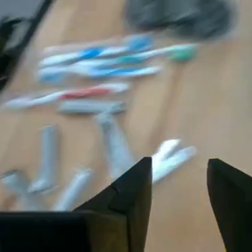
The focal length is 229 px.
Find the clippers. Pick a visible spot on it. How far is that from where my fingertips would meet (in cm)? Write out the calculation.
Where the fingertips would meet: pixel (177, 166), depth ≈ 10.9 cm
Clippers: pixel (107, 141), depth ≈ 26.6 cm
Ahead = object depth - fingertip depth = 26.6 - 10.9 = 15.7 cm
Right of the fingertips ≈ -6.7 cm
Down from the fingertips ≈ -0.3 cm
Straight-line distance = √(ahead² + right² + down²) = √(15.7² + (-6.7)² + (-0.3)²) = 17.1 cm
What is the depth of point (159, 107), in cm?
27.2
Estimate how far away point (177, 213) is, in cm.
23.3
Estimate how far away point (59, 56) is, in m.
0.303
